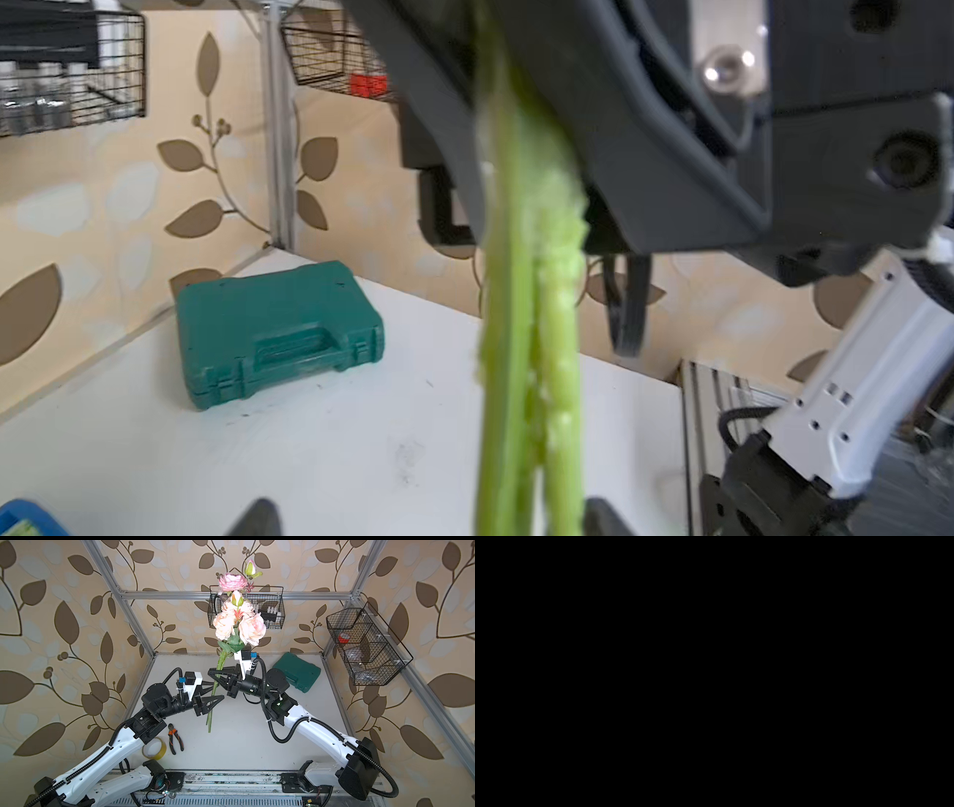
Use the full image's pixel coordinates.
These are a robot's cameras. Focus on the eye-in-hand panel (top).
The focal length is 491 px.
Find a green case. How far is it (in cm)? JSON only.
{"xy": [277, 330], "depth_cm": 61.5}
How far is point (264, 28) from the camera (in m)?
0.79
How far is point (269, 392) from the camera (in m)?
0.60
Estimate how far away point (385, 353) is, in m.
0.69
